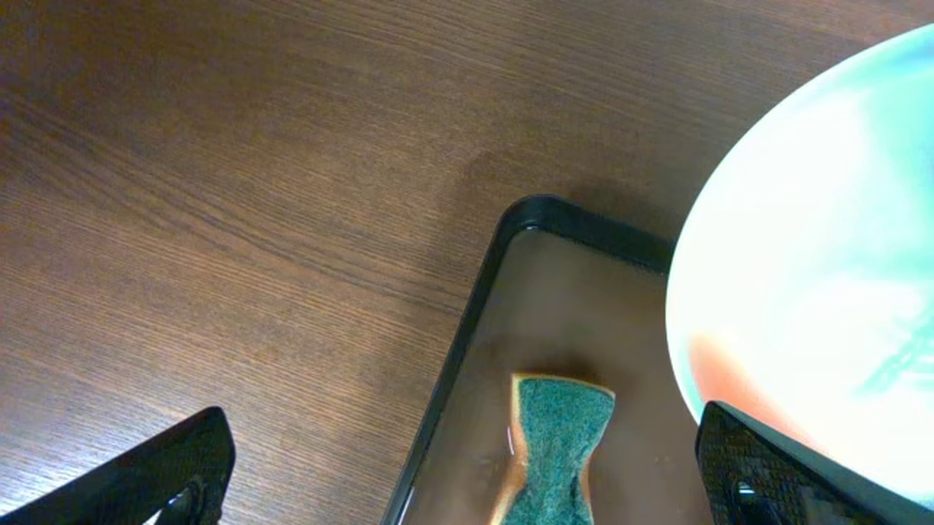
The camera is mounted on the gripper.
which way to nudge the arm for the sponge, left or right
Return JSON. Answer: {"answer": "right"}
